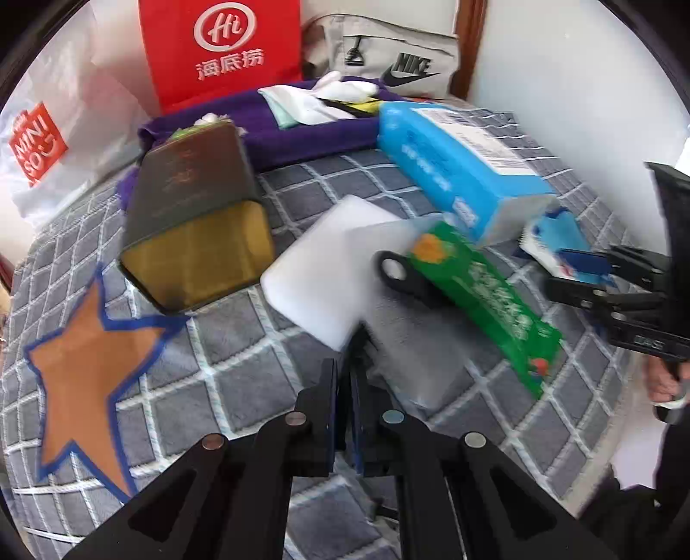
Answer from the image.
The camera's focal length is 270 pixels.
Operator: What depth does the camera see pixel (534, 261) at?
Robot: 7.0 inches
Operator: Of pixel (375, 375) and pixel (375, 399), which has the smaller depth?
Robot: pixel (375, 399)
Operator: What distance is pixel (159, 391) from the camera at?
Robot: 4.5 inches
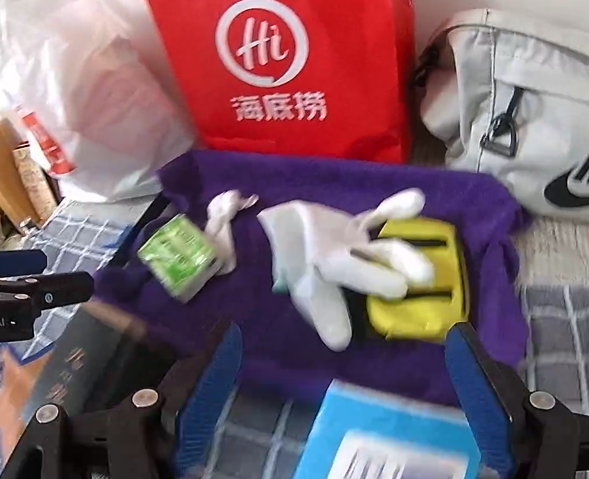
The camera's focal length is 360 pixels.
Operator: What depth does the camera see pixel (46, 148) at?
Robot: 13.6 inches
Operator: Of pixel (423, 16) and pixel (333, 294), which has the smaller depth?
Robot: pixel (333, 294)
Operator: What distance is pixel (132, 254) from the camera at?
Robot: 13.1 inches
